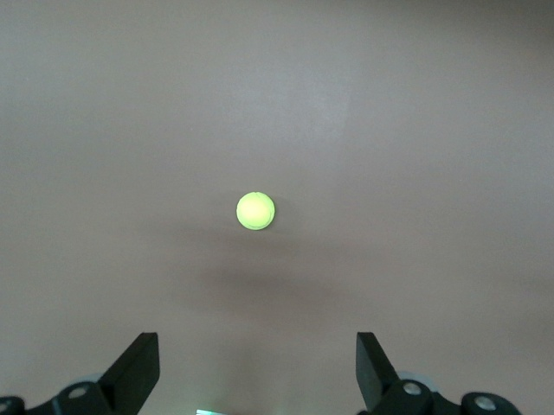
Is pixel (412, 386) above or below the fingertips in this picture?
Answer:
Below.
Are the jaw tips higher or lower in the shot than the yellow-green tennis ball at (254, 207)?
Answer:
Lower.
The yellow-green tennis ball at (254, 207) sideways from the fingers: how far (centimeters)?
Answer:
Left: 3.2 centimeters.
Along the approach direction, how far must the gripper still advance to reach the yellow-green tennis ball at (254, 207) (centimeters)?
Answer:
40.3 centimeters.
